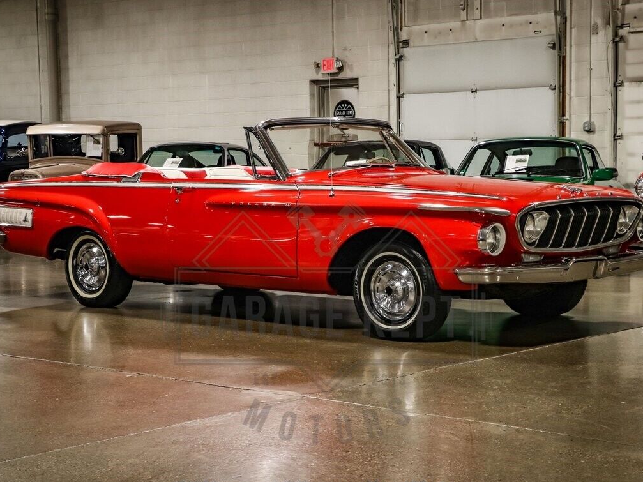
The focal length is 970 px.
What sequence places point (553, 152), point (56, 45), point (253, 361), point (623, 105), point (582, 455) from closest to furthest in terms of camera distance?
1. point (582, 455)
2. point (253, 361)
3. point (553, 152)
4. point (623, 105)
5. point (56, 45)

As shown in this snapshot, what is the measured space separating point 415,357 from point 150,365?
1.57 meters

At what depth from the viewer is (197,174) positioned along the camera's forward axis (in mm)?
7518

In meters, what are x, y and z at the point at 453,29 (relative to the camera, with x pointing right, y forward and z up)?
(2.32, 17.19, 3.73)

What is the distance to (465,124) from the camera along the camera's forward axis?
1721 centimetres

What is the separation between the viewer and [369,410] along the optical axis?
4567mm

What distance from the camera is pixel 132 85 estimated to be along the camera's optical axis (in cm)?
2084

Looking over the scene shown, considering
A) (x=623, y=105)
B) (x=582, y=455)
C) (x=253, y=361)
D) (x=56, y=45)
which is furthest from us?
(x=56, y=45)

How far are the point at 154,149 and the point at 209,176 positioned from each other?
7.37m

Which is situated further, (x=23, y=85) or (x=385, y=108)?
(x=23, y=85)

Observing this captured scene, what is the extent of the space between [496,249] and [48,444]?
3002mm

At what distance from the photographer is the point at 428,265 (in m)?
6.16

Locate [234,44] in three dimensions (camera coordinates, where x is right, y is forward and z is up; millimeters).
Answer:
(-1739, 19521, 3938)

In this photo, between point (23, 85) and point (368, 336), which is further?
point (23, 85)

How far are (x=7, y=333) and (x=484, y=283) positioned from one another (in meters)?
3.36

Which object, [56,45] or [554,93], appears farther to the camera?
[56,45]

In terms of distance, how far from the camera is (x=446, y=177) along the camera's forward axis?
6.86 metres

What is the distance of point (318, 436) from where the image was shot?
4103 mm

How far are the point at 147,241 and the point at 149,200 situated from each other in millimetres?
310

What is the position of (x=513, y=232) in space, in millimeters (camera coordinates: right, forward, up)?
(1170, 5924, 54)

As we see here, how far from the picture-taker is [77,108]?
71.5 feet

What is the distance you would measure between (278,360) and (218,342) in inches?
29.2

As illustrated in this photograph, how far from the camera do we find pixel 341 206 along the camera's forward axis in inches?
252
